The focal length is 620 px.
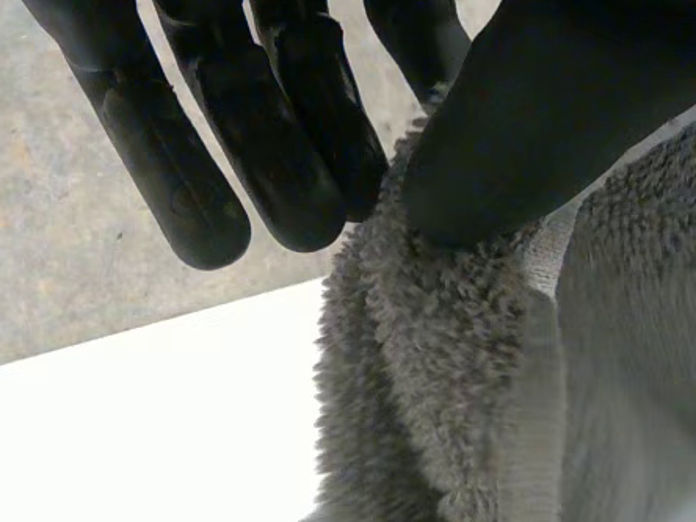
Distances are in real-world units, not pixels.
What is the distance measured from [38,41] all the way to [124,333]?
298 millimetres

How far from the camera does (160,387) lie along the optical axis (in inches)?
20.52

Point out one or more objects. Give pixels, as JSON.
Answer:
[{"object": "towel", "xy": [499, 394]}]

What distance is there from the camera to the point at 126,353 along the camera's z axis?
1.979ft

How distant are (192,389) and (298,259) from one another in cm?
23.5

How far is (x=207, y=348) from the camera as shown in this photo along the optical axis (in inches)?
22.78

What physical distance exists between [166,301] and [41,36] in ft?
0.937

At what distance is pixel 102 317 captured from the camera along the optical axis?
2.149 ft

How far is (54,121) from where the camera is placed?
0.608m

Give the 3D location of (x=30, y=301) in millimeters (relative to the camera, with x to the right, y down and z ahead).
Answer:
(-320, 41, 633)

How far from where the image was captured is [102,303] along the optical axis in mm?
653

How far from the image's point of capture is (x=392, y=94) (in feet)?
2.289

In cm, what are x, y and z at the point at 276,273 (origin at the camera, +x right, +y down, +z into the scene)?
(-8.0, 1.4, 69.8)

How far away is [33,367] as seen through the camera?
61.2 centimetres

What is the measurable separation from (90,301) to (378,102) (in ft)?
1.239
